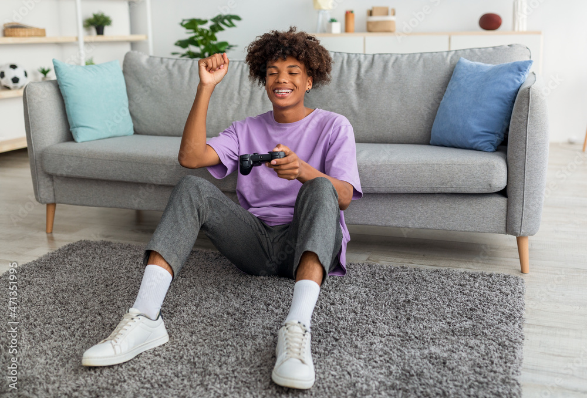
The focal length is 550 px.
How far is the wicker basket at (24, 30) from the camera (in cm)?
423.0
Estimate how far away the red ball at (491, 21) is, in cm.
446.5
